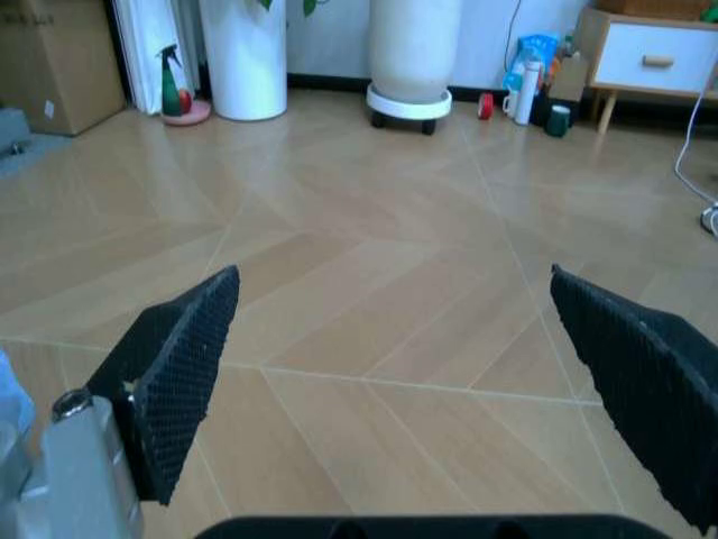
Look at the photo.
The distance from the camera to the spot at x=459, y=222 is 3.6 feet.
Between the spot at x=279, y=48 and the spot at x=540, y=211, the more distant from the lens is the spot at x=279, y=48.
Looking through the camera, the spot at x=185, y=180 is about 4.0 feet away.
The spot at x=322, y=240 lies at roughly 3.3 feet from the camera.
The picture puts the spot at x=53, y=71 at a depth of 4.3 feet.
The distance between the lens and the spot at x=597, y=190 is 4.3 feet.
